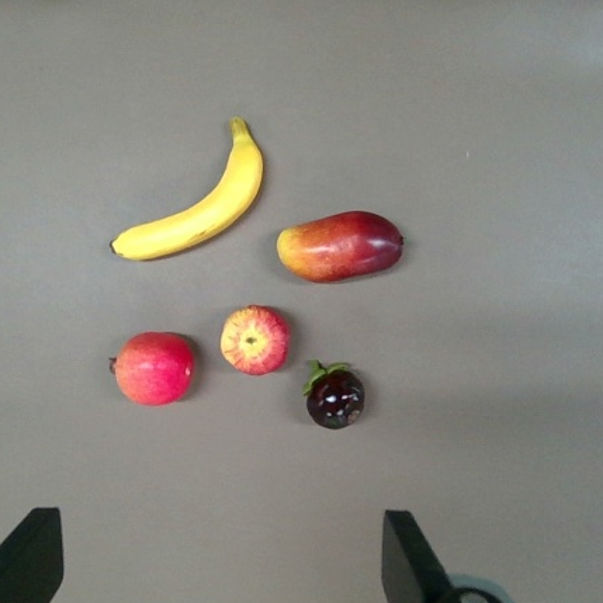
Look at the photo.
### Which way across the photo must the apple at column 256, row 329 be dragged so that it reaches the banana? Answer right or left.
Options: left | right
left

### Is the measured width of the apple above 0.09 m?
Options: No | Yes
No

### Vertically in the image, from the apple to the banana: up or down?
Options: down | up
up

